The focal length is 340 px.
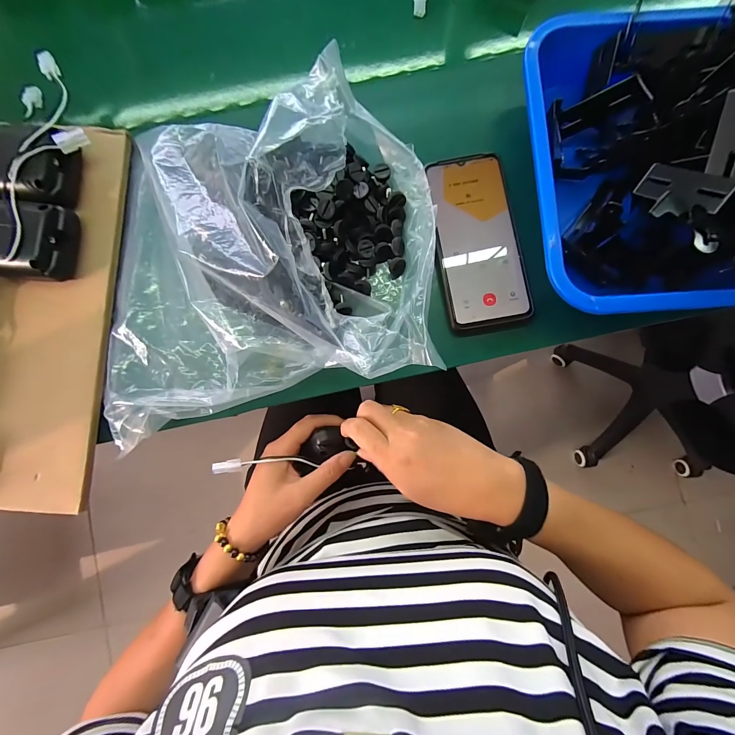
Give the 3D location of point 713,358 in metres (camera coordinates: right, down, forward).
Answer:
(0.557, -0.014, 0.544)

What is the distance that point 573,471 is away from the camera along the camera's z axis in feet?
3.37

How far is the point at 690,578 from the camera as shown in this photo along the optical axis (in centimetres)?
27.0

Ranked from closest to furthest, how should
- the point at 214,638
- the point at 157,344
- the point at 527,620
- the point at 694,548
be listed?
the point at 527,620 → the point at 214,638 → the point at 157,344 → the point at 694,548

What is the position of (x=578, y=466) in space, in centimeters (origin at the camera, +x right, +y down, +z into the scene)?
(64.1, 30.0, 102.2)

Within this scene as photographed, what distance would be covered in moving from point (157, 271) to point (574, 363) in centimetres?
109.2

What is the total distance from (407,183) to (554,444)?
1001 mm

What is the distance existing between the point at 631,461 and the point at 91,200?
135.0 cm

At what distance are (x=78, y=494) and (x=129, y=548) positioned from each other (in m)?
1.12

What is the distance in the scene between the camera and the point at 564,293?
27.4 cm

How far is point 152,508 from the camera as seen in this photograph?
1198 millimetres

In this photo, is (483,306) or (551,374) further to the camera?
(551,374)

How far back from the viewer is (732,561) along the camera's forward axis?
98.7 cm

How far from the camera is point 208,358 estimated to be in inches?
11.76

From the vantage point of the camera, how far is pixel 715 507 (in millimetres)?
1004

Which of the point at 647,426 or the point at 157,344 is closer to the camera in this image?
the point at 157,344

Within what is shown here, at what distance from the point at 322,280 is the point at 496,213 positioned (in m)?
0.18

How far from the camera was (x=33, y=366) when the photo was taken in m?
0.30

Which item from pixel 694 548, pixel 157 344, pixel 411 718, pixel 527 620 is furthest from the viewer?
pixel 694 548

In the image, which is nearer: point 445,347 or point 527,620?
point 527,620

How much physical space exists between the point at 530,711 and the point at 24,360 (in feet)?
1.45

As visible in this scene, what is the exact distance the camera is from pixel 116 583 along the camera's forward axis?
1125 mm

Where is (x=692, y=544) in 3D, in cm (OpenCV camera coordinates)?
(98.4, 53.7, 102.2)
